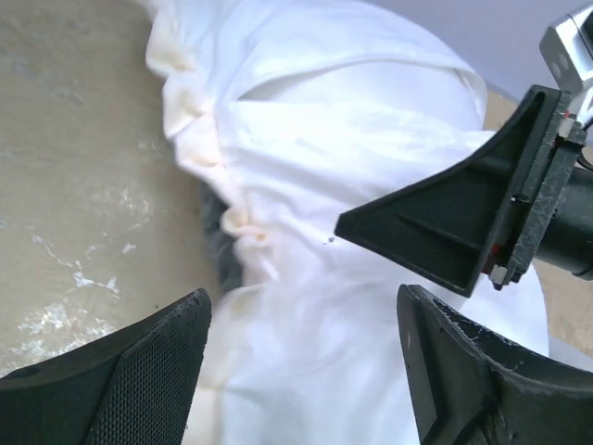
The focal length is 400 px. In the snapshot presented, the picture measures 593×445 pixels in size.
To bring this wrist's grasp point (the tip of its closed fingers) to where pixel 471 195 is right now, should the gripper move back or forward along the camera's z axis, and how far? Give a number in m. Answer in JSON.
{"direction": "forward", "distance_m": 0.037}

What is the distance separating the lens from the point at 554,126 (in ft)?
0.53

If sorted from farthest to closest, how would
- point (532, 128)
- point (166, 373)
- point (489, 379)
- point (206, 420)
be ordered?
1. point (206, 420)
2. point (532, 128)
3. point (166, 373)
4. point (489, 379)

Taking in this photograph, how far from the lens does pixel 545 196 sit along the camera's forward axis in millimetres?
166

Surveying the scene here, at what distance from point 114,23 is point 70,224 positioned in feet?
0.82

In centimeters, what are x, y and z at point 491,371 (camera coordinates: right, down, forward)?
(3.4, 2.6, 6.7)

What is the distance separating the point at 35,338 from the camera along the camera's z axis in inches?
14.28

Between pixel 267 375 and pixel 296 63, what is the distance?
248 millimetres

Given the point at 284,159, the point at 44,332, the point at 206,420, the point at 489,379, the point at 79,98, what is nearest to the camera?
the point at 489,379

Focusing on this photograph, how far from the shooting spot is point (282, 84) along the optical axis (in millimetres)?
335

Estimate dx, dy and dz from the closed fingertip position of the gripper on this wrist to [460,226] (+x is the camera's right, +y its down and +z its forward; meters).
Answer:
(0.075, -0.024, 0.040)

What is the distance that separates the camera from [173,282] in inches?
16.30

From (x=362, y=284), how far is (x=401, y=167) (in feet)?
0.33

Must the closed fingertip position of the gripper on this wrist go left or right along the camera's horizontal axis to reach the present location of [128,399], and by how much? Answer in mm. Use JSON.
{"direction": "left", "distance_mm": 39}

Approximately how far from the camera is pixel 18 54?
0.44 m

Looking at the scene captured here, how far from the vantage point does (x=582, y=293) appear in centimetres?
61.2

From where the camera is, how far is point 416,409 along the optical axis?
118 mm

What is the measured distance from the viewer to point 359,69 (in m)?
0.35

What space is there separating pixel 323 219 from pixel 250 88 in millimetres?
122

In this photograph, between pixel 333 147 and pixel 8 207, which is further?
pixel 8 207

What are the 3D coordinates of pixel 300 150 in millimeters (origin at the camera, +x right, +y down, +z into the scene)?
(4, -57, 317)

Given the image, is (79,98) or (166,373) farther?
(79,98)

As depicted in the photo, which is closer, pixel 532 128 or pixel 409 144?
pixel 532 128

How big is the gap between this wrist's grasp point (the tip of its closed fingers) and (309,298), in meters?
0.16

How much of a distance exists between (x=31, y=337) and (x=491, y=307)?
394 millimetres

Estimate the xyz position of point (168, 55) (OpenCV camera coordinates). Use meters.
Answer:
(-0.106, -0.140, 0.342)

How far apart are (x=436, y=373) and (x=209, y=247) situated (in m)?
0.36
